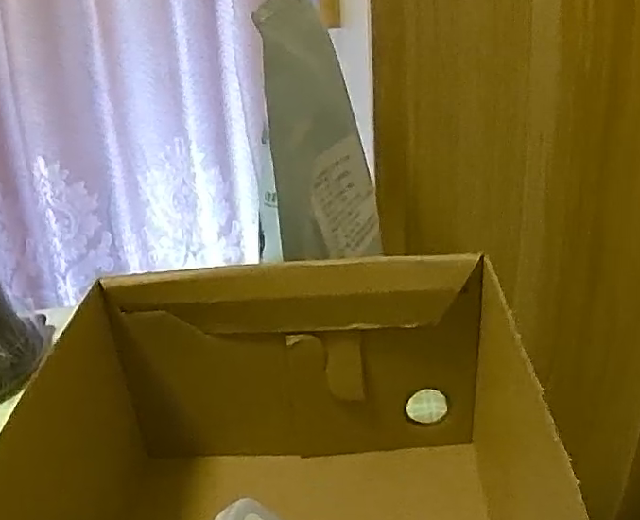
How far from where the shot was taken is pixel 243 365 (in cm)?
38.6

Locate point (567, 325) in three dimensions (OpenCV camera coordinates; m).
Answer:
(0.239, 0.057, 0.656)

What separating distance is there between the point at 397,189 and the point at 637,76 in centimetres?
23.2

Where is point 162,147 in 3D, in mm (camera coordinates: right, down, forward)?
(-315, -237, 1407)

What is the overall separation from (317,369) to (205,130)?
1077mm

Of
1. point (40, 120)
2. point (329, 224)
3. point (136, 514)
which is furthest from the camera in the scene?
point (40, 120)

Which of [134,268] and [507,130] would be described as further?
[134,268]

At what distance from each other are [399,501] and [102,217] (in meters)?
1.23

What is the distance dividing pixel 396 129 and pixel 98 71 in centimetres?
97.1

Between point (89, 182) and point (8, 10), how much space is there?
41.3cm

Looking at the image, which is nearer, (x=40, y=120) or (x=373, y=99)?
(x=373, y=99)

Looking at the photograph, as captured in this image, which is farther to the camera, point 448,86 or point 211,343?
point 448,86

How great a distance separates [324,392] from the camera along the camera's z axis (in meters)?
0.39

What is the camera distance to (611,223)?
61.0 cm

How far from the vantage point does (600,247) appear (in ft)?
2.04

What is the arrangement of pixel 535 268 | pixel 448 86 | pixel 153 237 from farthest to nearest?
pixel 153 237 → pixel 535 268 → pixel 448 86

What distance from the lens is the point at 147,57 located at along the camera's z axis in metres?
1.33

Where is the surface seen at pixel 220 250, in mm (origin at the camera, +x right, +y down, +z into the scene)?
(-208, -24, 1493)

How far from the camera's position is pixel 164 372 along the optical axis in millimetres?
391

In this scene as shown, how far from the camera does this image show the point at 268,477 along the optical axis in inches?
15.63

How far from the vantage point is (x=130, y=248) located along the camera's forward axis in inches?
59.38

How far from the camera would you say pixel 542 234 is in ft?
2.01

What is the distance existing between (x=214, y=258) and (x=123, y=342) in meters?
1.12
